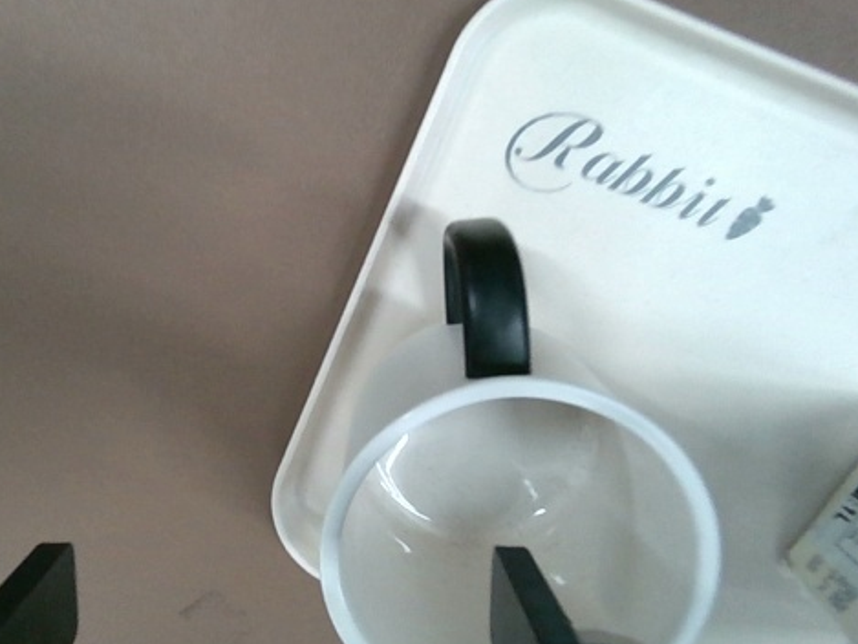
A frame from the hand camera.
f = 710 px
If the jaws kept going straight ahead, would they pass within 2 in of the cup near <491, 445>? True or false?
False
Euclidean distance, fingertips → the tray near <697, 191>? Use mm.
~178 mm
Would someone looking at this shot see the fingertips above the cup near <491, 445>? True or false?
False
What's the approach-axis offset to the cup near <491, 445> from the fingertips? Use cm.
~8.9 cm
